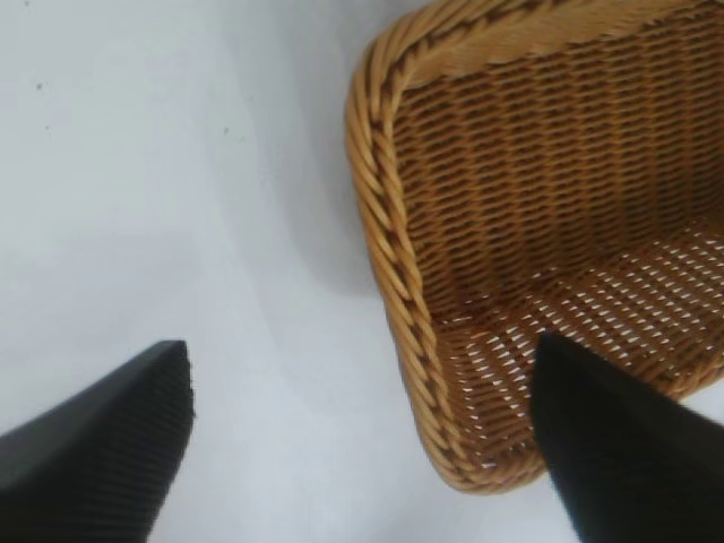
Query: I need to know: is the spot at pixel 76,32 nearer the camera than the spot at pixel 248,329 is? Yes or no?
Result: Yes.
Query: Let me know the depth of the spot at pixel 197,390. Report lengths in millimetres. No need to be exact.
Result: 284
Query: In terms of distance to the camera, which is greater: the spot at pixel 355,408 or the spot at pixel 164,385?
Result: spot at pixel 355,408
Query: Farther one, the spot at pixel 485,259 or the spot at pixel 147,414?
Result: spot at pixel 485,259
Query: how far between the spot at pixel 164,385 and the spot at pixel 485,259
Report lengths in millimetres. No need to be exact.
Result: 217
